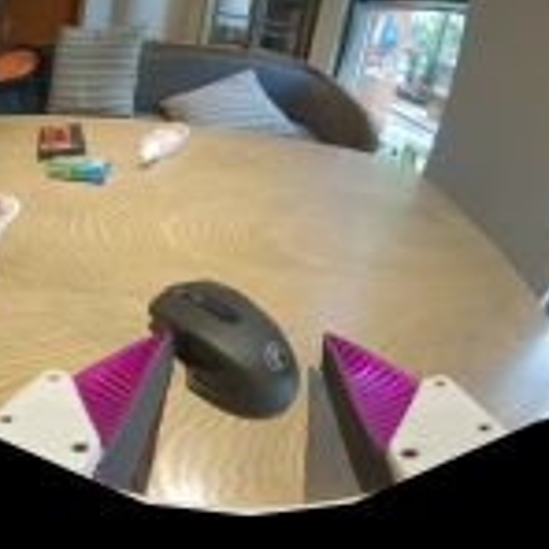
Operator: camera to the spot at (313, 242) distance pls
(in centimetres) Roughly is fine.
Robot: The spot at (313, 242) sits about 36cm away.
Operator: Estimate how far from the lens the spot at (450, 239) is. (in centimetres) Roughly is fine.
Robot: The spot at (450, 239) sits about 45cm away.
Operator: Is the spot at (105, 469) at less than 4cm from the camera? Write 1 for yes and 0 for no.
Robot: 0
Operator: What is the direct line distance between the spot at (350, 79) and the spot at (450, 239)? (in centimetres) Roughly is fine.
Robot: The distance is about 192cm.
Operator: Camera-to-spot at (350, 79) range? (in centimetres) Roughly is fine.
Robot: Roughly 188cm from the viewpoint.
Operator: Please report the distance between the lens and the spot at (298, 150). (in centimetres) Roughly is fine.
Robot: 59cm, roughly.
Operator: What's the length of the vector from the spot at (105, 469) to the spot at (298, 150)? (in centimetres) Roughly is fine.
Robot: roughly 61cm
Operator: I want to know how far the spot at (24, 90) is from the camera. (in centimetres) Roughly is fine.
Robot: It's about 87cm away.
